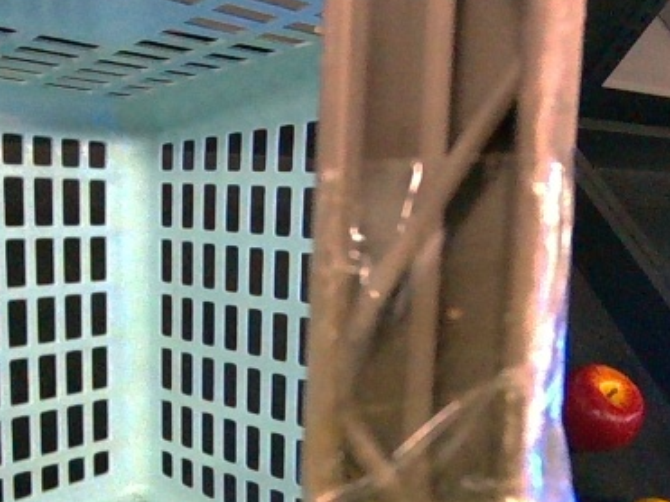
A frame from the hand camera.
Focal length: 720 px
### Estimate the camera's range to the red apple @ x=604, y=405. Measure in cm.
The depth is 67.9 centimetres.

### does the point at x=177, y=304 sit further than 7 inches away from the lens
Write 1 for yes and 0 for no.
1

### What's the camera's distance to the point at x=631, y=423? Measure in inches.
Around 26.6 inches.

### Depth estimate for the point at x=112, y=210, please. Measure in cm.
About 35.7 centimetres.

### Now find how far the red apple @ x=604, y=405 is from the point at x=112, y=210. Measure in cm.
They're about 51.6 centimetres apart.

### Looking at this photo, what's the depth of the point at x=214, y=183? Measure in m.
0.332 metres.

